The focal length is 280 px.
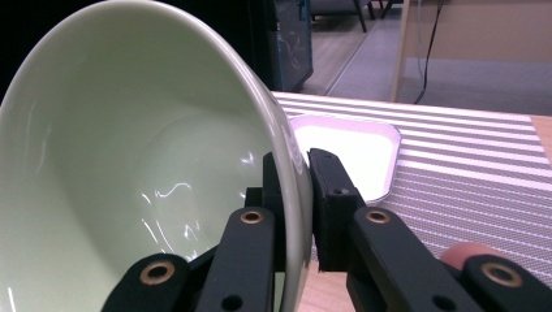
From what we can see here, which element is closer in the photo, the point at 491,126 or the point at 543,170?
the point at 543,170

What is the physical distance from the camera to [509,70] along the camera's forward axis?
1851mm

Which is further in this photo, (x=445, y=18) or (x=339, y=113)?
(x=445, y=18)

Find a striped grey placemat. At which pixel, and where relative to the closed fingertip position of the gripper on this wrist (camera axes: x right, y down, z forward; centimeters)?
(469,169), offset (20.5, 0.9, 19.8)

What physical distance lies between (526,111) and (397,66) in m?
0.713

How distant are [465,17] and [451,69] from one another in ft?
2.894

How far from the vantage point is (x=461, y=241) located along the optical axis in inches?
9.59

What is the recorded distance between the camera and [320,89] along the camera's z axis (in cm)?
196.5

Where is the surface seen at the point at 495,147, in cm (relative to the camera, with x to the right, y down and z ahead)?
(26.2, -1.0, 33.4)

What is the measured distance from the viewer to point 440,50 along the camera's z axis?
130.9 cm

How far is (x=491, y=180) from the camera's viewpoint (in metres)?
0.295

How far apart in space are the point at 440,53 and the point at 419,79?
49.1 centimetres

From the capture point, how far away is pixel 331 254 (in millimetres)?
75

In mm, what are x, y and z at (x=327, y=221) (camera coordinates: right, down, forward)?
(14, 17, 74)

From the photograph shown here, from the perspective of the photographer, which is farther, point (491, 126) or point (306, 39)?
point (306, 39)

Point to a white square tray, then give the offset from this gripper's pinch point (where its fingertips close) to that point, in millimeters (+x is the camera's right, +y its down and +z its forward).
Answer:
(363,152), offset (101, -10, 238)

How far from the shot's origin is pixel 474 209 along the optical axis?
0.268m

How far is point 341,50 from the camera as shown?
8.358 feet

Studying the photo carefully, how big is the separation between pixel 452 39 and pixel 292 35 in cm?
81.7
